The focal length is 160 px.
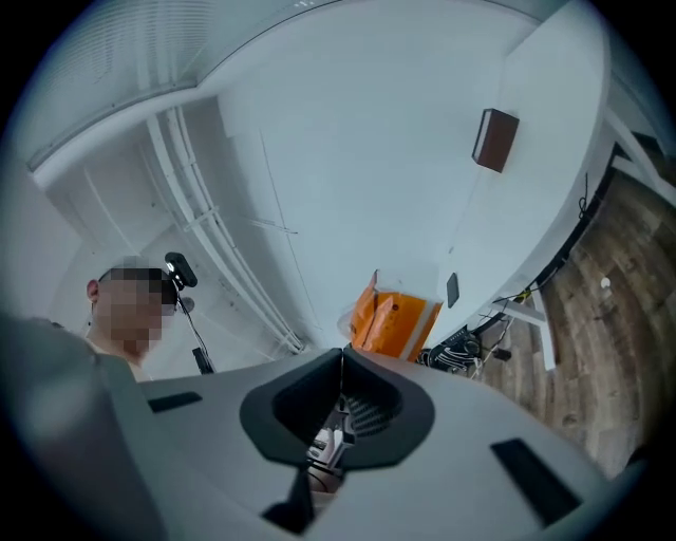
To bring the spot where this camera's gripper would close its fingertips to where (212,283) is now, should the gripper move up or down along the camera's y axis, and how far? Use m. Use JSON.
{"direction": "down", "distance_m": 0.182}

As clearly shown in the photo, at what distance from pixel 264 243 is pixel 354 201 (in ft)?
5.126

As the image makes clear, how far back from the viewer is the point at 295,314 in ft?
11.978

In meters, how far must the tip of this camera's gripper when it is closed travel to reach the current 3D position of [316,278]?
2.040

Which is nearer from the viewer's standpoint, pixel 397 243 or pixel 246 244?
pixel 397 243

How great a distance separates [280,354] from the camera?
15.597ft

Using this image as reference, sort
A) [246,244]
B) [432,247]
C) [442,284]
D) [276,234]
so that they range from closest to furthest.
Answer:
[442,284], [432,247], [276,234], [246,244]

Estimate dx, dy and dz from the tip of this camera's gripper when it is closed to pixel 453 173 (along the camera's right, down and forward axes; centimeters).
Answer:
(62.6, -59.4, 58.6)

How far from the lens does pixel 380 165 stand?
2.820 feet

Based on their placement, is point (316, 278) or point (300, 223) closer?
point (300, 223)

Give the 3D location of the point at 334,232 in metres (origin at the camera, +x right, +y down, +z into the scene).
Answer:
(-0.064, -0.353, 1.428)

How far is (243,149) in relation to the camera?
117.1cm

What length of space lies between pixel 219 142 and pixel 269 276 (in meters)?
2.219

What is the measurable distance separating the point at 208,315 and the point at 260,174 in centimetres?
296.1

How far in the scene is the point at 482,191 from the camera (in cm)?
58.6

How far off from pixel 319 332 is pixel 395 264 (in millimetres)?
3030

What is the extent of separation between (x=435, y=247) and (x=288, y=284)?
229.5 centimetres

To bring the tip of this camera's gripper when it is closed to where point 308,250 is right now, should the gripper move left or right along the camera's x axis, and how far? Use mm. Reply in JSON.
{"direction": "left", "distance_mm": 362}

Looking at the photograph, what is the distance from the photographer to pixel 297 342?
428.5cm

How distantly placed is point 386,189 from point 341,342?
136.23 inches

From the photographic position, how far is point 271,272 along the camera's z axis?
2660mm

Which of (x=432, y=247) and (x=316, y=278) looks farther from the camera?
(x=316, y=278)

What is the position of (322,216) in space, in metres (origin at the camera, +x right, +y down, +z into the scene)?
(-0.165, -0.491, 1.357)

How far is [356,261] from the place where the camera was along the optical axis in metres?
1.547

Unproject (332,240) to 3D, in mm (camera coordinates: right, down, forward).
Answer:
(-88, -300, 1508)

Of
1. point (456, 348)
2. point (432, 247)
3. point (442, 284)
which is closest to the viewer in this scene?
point (442, 284)

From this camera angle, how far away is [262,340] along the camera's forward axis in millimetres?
4052
